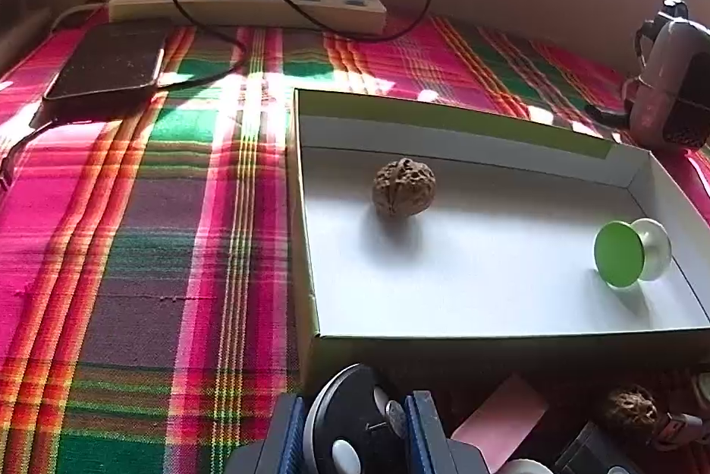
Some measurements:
**Question:** To centre the box at pixel (488, 282) in a zoomed-in view, which direction should the image itself be dragged, left or right?
**Answer:** left

**Question:** A curtain drawn sideways across the camera's view hides the walnut at pixel (404, 187) sooner than the green disc at pixel (619, 248). Was it drawn from the right or left?
**Answer:** left

**Question:** Which way, leftward or rightward in the camera's view, must the walnut at pixel (404, 187) be slid to knock into the green disc at pixel (619, 248)?
**Answer:** rightward

